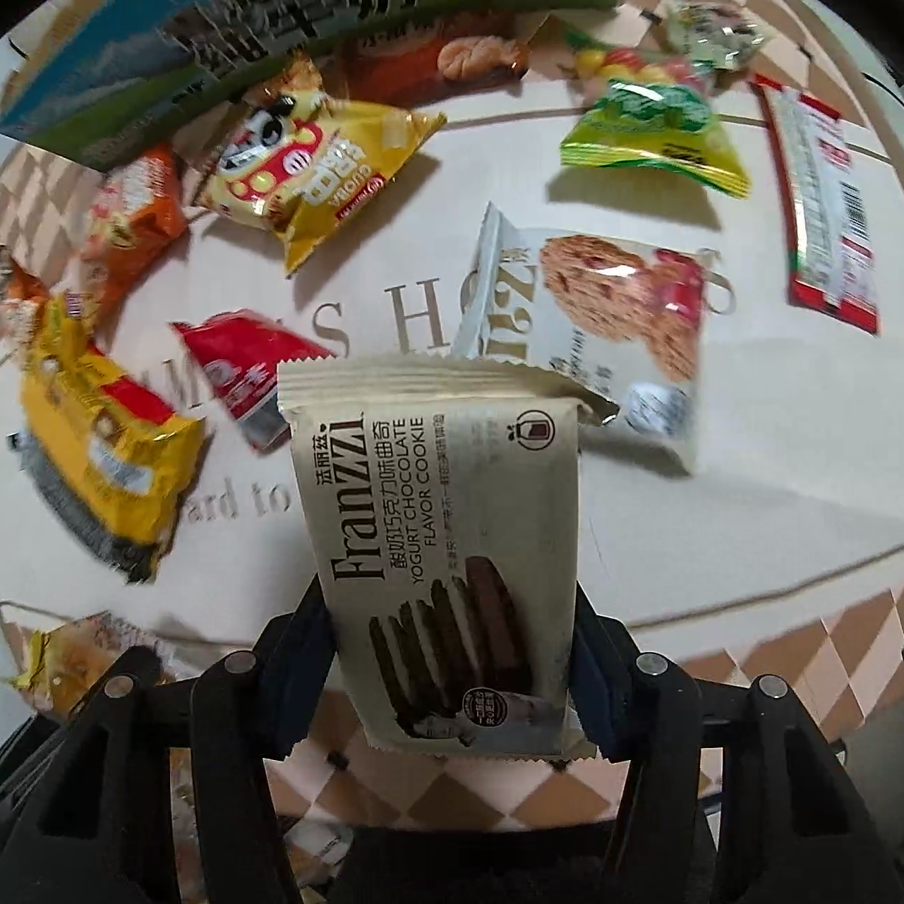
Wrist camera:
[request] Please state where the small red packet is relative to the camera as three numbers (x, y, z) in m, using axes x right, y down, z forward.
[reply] (-0.066, -0.027, 0.130)
